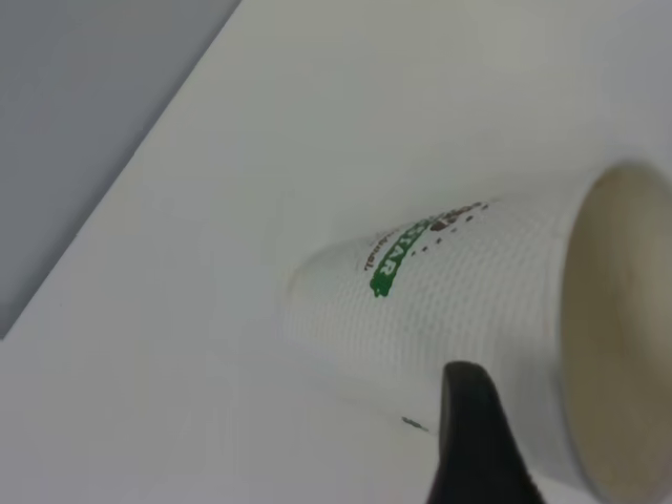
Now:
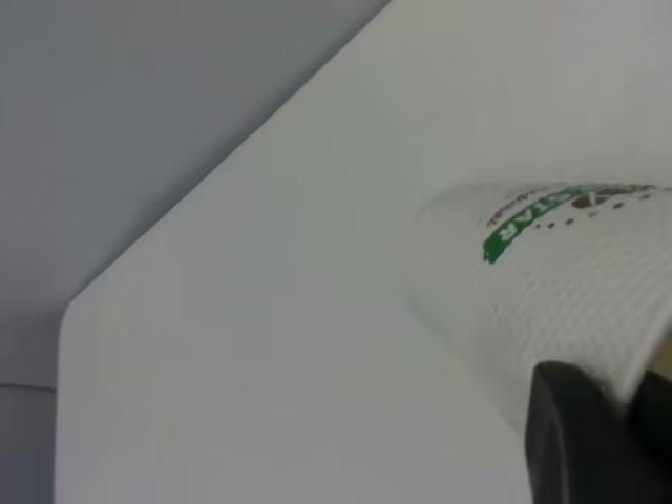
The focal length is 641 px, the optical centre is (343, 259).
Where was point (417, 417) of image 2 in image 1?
[273, 439]
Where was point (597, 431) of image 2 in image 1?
on the gripper
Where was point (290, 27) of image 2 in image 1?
[106, 123]
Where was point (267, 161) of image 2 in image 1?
[112, 243]
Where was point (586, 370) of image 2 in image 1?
on the gripper
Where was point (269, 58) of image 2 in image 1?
[94, 152]
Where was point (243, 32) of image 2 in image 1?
[62, 136]
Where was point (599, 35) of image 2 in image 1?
[342, 106]
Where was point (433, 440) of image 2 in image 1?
[288, 454]
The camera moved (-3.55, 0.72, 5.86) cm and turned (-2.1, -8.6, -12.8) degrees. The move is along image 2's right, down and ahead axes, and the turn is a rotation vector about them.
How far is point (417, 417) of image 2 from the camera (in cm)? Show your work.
Same point in image 1: (273, 439)
Lens distortion: small
With the camera's turn undone = (273, 439) rotated by (2.1, 8.6, 12.8) degrees = (334, 404)
Shift in x = 334 - 417 = -83 px
Pixels from centre = 334 - 343 = -9 px
Depth = (focal length * move right - pixels from centre * move ahead) / shift = (641 * (-3.55) - (-9) * 5.86) / (-83) = (-2275.55 - (-52.74)) / (-83) = -2222.81 / (-83) = 26.8 cm
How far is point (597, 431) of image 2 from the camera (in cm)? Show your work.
Same point in image 1: it moves with the camera, so can't triangulate
Depth ≈ 9.8 cm
